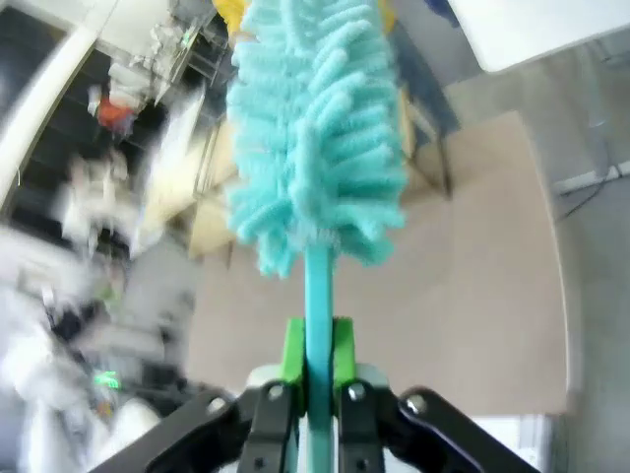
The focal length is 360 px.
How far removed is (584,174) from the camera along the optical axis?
46.82 inches

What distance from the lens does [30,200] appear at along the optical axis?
15.526 ft

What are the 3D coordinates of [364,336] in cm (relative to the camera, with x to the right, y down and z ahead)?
(10.5, 19.8, 73.2)

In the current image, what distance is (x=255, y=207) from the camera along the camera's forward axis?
0.124 meters

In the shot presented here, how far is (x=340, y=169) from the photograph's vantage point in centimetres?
11.8

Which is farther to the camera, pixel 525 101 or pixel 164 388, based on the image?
pixel 164 388

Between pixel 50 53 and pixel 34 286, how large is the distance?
4.069 m

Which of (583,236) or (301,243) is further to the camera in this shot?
(583,236)

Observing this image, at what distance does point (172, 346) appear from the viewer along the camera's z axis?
3062 millimetres

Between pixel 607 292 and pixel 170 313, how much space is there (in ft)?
11.289

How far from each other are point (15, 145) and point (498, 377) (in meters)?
6.823

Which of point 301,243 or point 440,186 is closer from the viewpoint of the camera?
point 301,243

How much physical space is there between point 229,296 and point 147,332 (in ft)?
8.235

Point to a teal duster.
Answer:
(315, 138)

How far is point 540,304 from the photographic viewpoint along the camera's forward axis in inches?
19.85

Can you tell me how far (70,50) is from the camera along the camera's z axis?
4.564m

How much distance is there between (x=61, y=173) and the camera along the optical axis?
197.31 inches

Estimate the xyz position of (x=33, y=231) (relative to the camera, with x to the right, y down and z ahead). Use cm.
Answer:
(-486.2, -20.9, 478.5)
